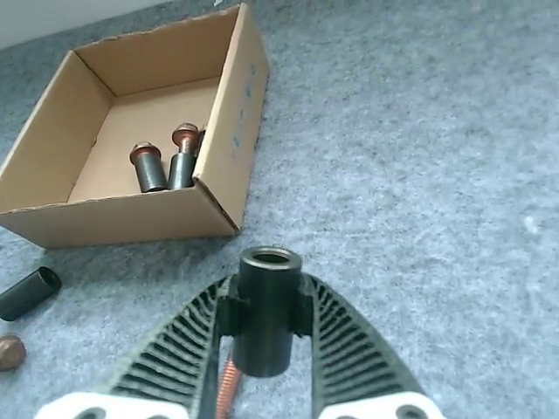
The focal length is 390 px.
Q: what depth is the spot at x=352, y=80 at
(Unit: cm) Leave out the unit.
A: 27.3
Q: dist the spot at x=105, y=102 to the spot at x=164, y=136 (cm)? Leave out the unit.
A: 8.1
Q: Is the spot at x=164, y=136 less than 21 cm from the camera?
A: no
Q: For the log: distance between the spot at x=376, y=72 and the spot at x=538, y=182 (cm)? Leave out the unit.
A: 12.9
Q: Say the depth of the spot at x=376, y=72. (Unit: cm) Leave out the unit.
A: 27.1
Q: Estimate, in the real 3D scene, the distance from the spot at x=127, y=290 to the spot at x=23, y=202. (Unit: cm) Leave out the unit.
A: 9.7
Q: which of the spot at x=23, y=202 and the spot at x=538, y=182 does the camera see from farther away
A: spot at x=23, y=202
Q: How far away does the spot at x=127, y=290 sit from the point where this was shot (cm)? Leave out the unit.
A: 23.3
